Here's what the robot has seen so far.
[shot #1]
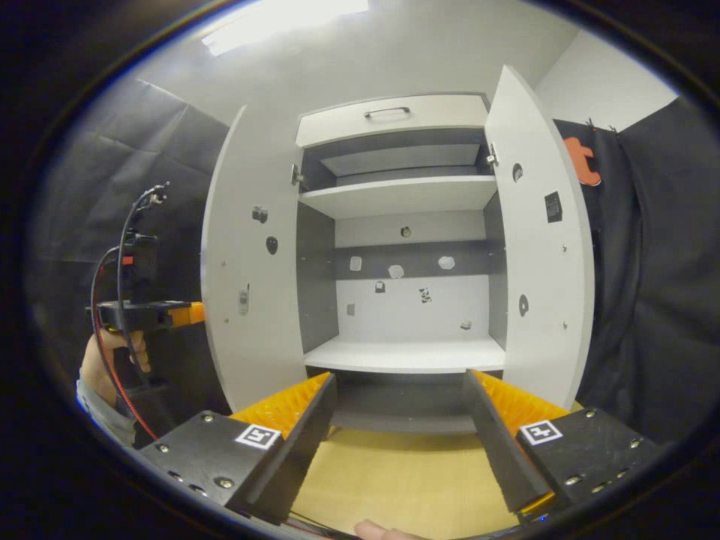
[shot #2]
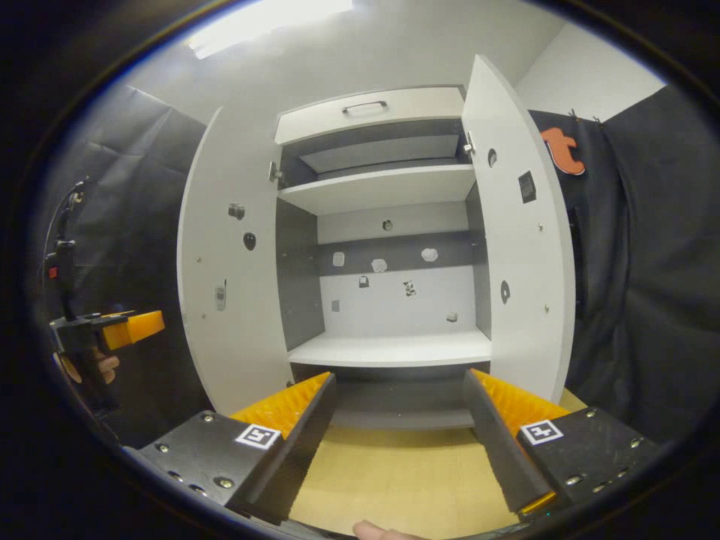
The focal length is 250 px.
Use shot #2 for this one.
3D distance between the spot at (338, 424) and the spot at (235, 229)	532 mm
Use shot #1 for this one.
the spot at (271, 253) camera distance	431 mm
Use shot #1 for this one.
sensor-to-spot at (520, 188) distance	289 mm
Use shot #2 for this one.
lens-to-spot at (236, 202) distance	380 mm
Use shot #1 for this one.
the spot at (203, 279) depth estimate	280 mm
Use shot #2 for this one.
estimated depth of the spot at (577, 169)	474 mm
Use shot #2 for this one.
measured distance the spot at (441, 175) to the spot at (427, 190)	86 mm
